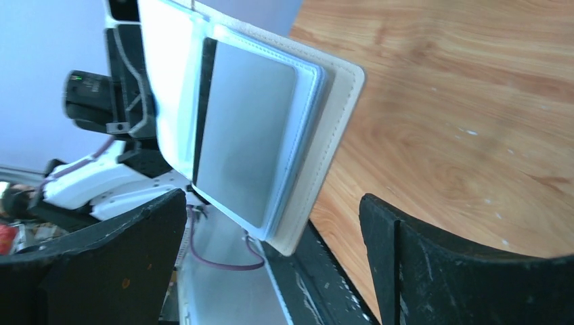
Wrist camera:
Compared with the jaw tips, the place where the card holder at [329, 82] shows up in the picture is higher.
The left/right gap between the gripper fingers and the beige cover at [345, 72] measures 2.9 centimeters right.
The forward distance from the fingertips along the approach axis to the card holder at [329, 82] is 1.5 centimeters.
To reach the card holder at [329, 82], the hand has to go right.
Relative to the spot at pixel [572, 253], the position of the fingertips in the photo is higher.
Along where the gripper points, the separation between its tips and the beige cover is 1.5 centimeters.
